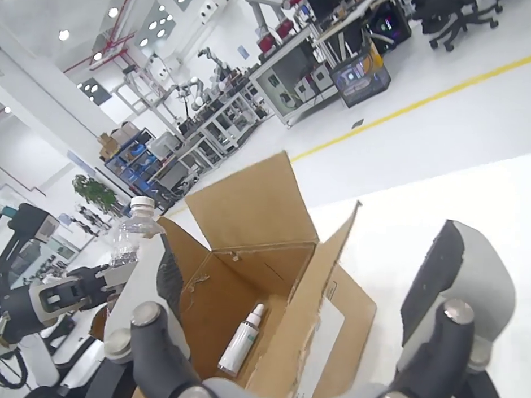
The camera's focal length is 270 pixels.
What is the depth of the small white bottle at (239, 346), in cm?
50.1
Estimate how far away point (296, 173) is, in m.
2.667
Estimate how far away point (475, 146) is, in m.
1.427
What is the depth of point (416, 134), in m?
1.855
